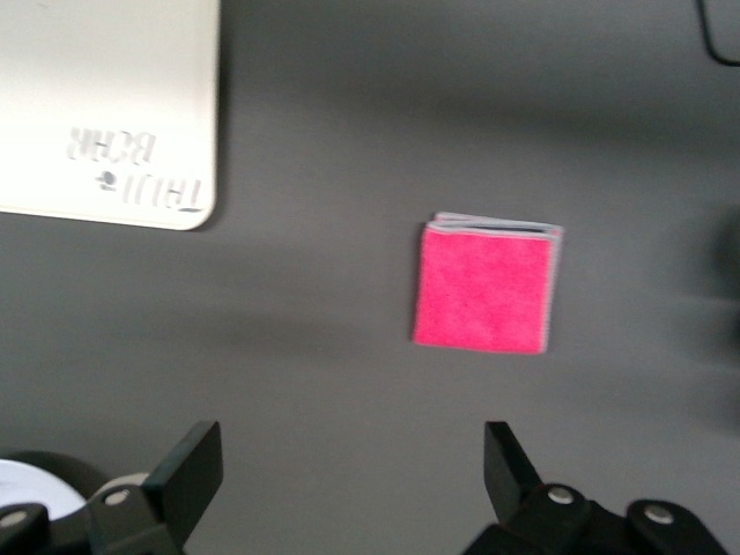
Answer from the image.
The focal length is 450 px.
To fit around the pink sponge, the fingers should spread 119 millimeters.
